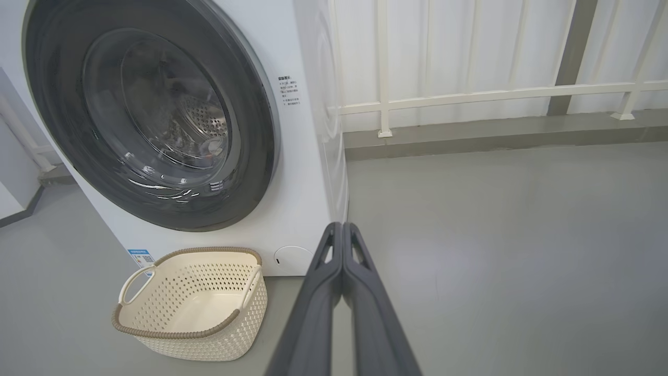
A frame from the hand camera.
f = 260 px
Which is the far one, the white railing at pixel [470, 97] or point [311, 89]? the white railing at pixel [470, 97]
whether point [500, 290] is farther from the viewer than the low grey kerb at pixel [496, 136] no
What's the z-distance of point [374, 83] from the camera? around 1.140m
